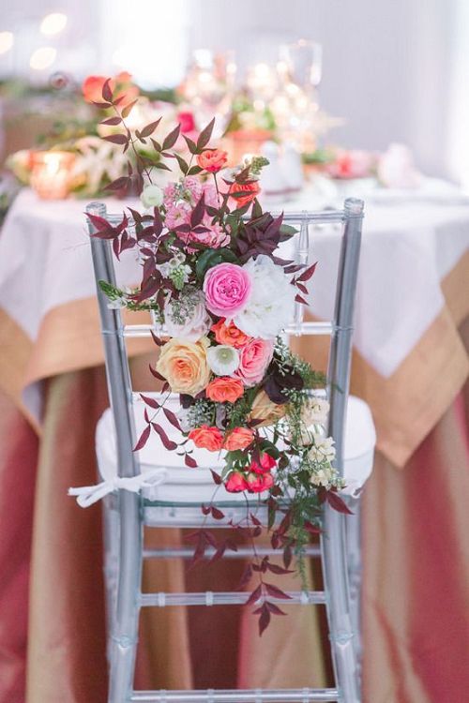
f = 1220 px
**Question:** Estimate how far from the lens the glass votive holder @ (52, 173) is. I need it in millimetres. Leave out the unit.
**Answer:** 2318

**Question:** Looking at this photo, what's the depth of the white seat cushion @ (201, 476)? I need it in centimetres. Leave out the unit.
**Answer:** 174.8

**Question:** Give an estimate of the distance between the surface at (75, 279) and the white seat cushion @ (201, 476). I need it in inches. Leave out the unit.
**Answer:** 17.0

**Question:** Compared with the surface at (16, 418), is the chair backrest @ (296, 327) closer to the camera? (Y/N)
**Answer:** Y.

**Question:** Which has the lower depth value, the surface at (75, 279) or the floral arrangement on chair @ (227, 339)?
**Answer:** floral arrangement on chair @ (227, 339)

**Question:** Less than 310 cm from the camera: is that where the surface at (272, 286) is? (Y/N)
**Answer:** Y.

